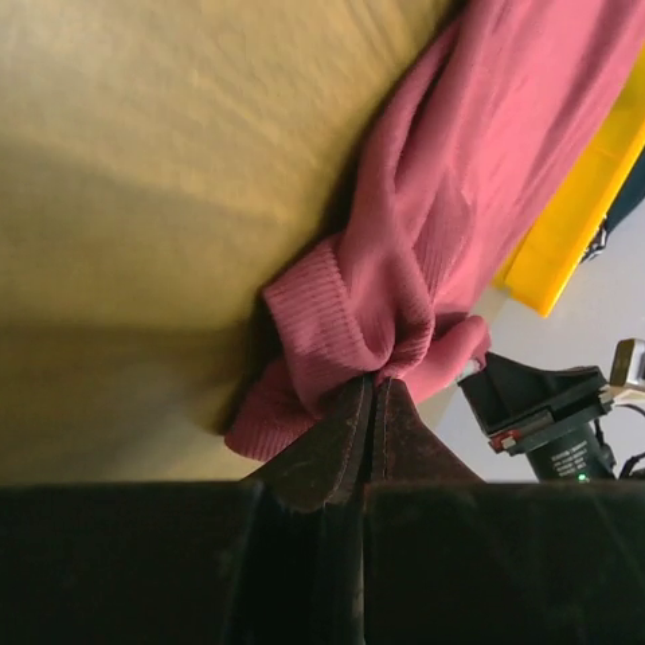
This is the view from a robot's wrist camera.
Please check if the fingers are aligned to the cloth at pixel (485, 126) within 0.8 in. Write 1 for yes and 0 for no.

0

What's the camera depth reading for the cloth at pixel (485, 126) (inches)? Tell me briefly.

About 7.1 in.

